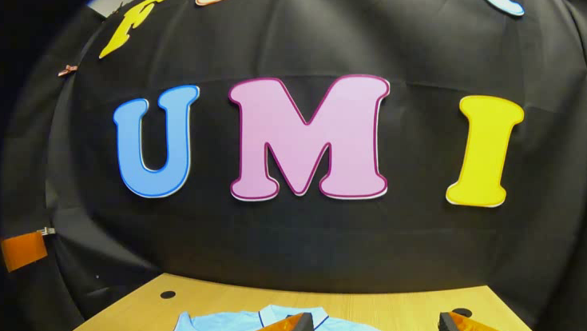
how far away is the spot at (352, 218) from the camera in this shot
(Unit: centimetres) ~55.8 centimeters
I want to know how far the spot at (437, 189) is from the camera. (Unit: centimetres) ~50.4 centimeters
How far does the spot at (409, 153) lie from the point of view of this shot in centimetres? ~51.0 centimeters
Compute the depth of the spot at (451, 217) in camera coordinates. (Unit: centimetres) ~50.4 centimeters
How far is the spot at (175, 84) from where the picture was taken in centimetres? ~62.1 centimeters
